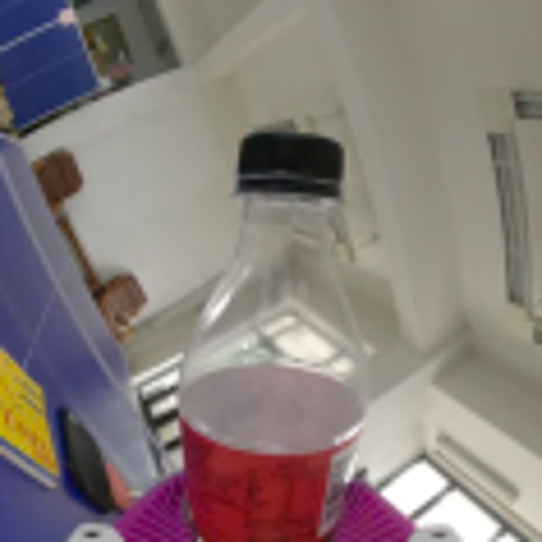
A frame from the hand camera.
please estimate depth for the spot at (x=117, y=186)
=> Somewhere near 5.910 metres.
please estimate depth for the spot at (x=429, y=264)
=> Somewhere near 3.562 metres.
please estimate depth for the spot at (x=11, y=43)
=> Somewhere near 4.276 metres.
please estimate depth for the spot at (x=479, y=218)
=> Somewhere near 3.174 metres.
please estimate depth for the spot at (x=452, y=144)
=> Somewhere near 3.079 metres.
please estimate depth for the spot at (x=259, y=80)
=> Somewhere near 5.362 metres.
